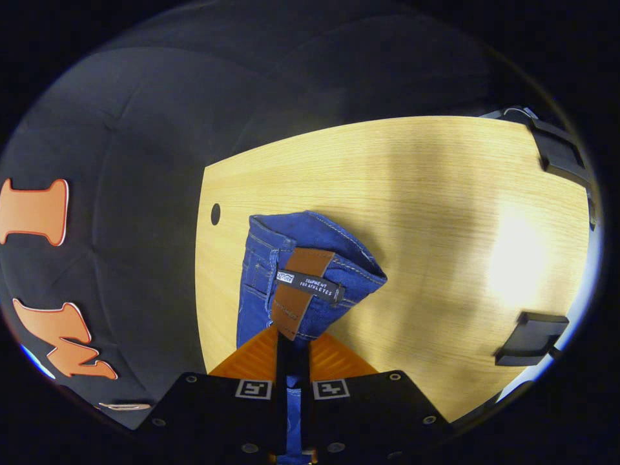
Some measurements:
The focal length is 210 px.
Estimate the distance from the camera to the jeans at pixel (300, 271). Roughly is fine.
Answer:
137 mm
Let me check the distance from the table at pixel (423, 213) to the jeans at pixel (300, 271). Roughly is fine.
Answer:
120 mm
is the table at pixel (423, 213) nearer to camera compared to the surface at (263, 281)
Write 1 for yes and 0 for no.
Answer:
1
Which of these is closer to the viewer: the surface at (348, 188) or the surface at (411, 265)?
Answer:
the surface at (411, 265)
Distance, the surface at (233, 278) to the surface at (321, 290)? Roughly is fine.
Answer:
301 mm
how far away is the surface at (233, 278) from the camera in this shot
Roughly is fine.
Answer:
369 mm
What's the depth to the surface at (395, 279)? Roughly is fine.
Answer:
176 mm
